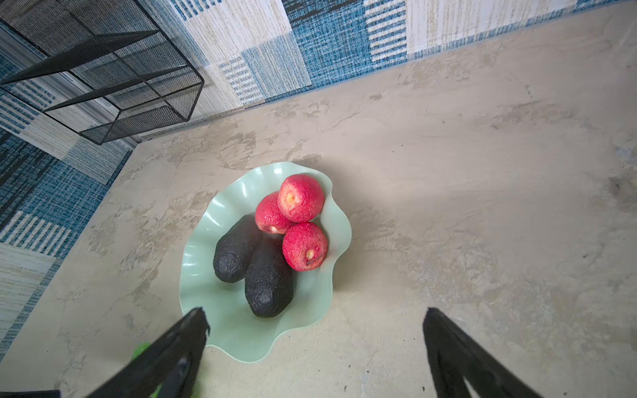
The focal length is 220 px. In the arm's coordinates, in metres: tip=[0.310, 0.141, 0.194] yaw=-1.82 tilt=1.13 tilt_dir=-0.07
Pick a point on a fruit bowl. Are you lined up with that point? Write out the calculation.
Fruit bowl: pixel (244, 335)
Spot straight below the gripper: (376, 350)
Gap right in the image ≈ -0.127 m
Gap up in the image ≈ 0.014 m
Image right, in the arm's axes = (cos(yaw), sin(yaw)) = (cos(-1.82), sin(-1.82)) = (-0.247, -0.969)
Image up, in the arm's axes = (-sin(yaw), cos(yaw)) = (0.969, -0.247)
Move = gap right × image right + gap up × image up = -0.127 × (-0.247, -0.969) + 0.014 × (0.969, -0.247) = (0.045, 0.120) m
Target = tip + move = (0.310, 0.141) + (0.045, 0.120) = (0.355, 0.261) m
Length of the move = √(0.045² + 0.120²) = 0.128 m
Lined up (within 0.02 m)? 0.128 ≥ 0.02, so no
